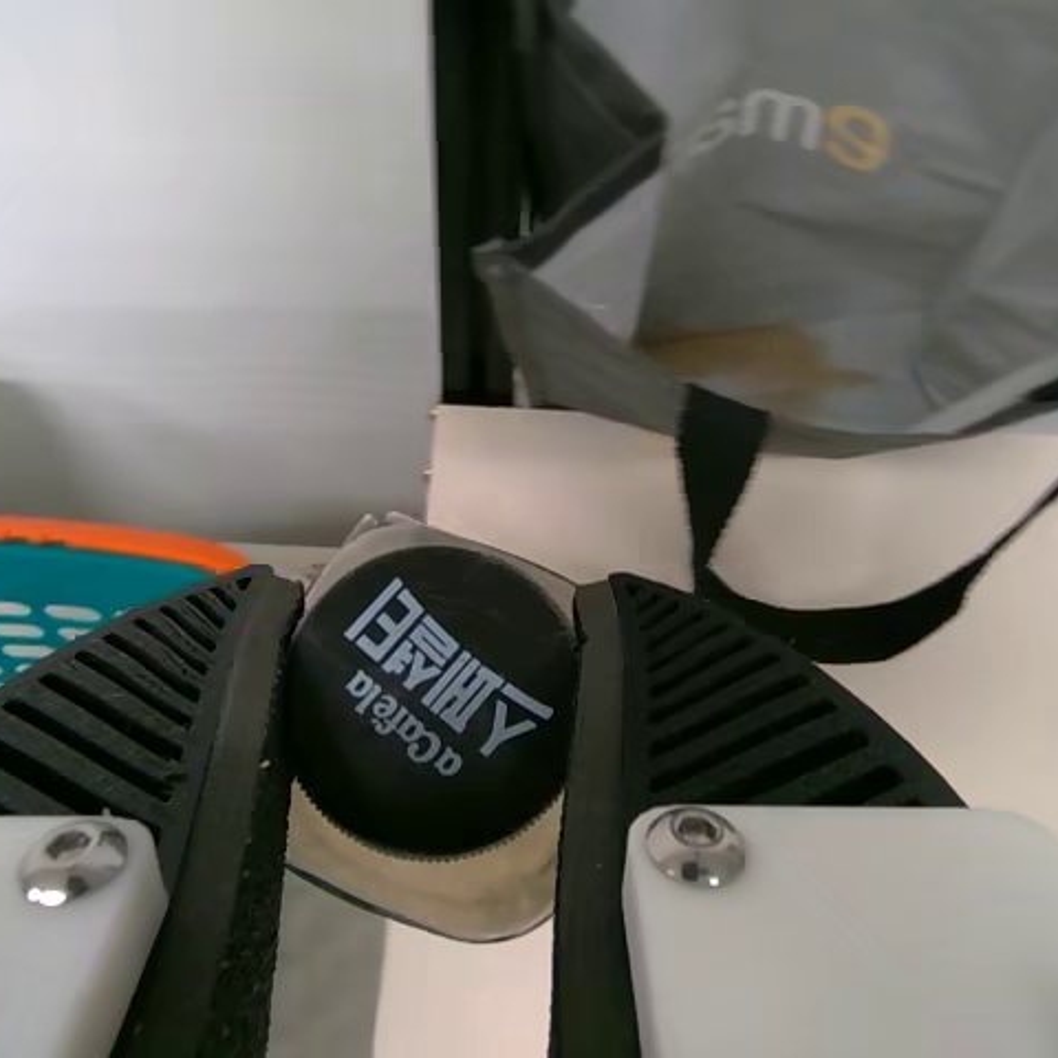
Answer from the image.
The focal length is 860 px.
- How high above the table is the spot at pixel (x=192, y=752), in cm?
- 26.9 cm
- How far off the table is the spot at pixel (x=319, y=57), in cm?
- 9.9 cm
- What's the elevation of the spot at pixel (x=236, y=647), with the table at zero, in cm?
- 25.9 cm
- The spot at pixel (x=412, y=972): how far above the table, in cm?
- 0.0 cm
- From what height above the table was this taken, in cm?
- 35.3 cm
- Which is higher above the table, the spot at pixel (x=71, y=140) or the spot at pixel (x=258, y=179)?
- the spot at pixel (x=71, y=140)
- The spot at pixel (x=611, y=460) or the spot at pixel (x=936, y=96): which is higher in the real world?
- the spot at pixel (x=936, y=96)
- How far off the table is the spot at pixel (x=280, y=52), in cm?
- 10.1 cm
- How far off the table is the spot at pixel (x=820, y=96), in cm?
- 12.3 cm
